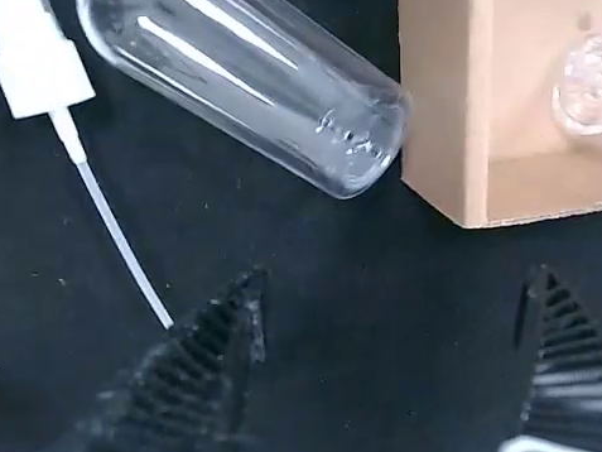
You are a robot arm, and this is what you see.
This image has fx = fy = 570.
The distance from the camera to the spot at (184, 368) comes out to 10.2 cm.
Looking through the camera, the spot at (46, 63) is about 16.0 cm away.
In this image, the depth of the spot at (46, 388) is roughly 21.6 cm.
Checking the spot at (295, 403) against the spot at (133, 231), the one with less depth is the spot at (133, 231).
